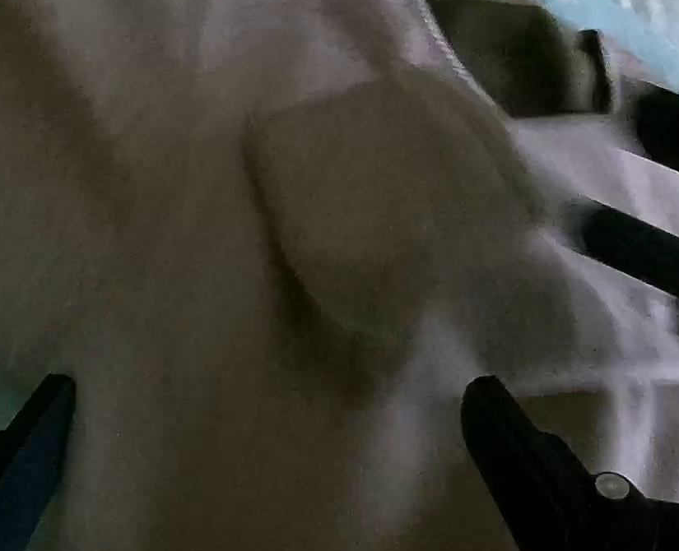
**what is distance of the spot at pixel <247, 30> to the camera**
Roughly 8.3 inches

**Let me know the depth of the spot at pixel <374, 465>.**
Roughly 5.6 inches

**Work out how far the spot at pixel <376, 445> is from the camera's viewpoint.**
Roughly 5.7 inches

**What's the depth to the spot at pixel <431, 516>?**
Roughly 5.5 inches

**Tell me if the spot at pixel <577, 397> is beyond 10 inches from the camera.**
No

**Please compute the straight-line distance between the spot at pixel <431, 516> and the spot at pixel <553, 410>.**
Roughly 2.4 inches

